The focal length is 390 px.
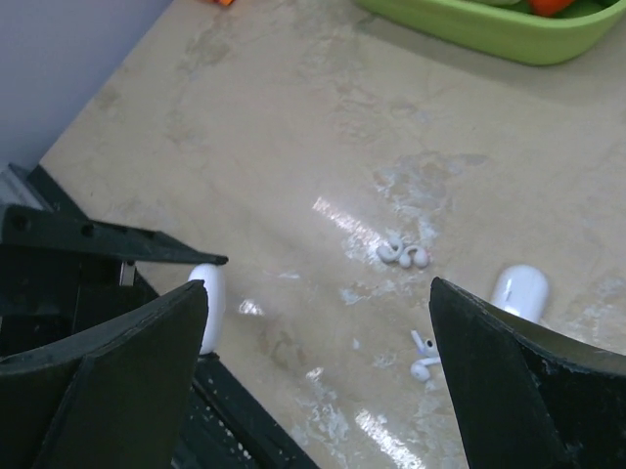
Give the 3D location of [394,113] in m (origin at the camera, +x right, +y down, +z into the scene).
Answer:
(0.084, -0.144, 0.436)

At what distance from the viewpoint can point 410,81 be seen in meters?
0.44

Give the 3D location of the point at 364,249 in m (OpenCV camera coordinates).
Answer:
(0.045, 0.010, 0.400)

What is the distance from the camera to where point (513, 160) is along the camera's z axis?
378mm

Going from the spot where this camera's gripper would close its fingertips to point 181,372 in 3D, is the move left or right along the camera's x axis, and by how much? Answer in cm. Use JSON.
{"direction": "left", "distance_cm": 4.3}

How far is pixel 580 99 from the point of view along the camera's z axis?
376mm

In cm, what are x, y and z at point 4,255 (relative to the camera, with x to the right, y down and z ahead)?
(-17.1, 0.8, 20.6)

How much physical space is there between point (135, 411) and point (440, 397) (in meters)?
0.30

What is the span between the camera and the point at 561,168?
36.2cm

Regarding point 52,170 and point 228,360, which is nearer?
point 228,360

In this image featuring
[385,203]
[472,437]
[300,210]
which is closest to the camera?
[472,437]

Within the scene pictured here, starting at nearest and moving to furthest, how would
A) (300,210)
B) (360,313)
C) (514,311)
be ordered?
(514,311)
(360,313)
(300,210)

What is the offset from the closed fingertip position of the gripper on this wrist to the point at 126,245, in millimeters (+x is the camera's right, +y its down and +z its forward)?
(-114, -15, 77)

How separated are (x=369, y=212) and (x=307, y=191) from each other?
0.257ft

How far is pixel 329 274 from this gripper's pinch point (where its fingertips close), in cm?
25.5

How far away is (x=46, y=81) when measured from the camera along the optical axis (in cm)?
59.4

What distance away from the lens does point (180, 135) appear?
0.53 meters

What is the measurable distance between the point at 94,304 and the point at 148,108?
41.7cm

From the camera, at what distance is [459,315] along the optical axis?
0.12 meters

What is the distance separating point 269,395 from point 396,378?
0.13 meters

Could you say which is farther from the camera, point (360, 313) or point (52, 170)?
point (52, 170)

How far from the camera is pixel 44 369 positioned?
0.06m

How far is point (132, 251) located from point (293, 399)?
22.8cm

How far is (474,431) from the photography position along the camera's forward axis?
0.343 ft

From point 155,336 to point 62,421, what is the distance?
36 mm

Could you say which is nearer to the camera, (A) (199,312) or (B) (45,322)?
(A) (199,312)

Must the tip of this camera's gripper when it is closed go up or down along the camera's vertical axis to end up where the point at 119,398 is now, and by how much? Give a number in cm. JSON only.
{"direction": "down", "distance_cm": 1.7}
